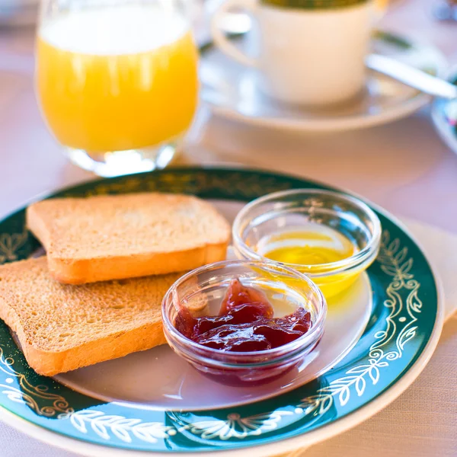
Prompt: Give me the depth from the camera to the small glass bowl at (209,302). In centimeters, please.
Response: 41.0 cm

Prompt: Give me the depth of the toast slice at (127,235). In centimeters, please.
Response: 44.9 cm

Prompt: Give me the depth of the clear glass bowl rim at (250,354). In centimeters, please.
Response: 35.9 cm

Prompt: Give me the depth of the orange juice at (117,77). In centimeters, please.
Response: 48.8 cm

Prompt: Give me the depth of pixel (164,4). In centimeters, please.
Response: 51.0 cm

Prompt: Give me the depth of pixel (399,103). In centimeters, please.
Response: 55.0 cm

